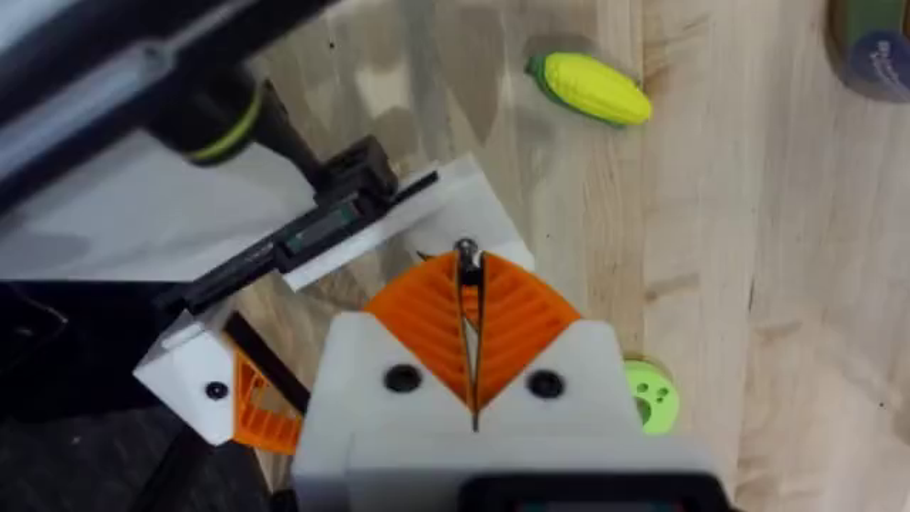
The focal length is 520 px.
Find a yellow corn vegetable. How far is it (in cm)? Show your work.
Location: (579, 83)
Edges: (528, 60), (651, 111)
Span in pixels = √((651 - 528)² + (111 - 60)²) = 133 px
Real span ≈ 8.9 cm
Distance = focal length · real span / span in pixels = 520 · 8.9 / 133 = 34.8 cm
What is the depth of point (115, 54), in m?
0.067
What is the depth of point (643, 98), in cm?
34.6
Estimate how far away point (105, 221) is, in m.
0.122
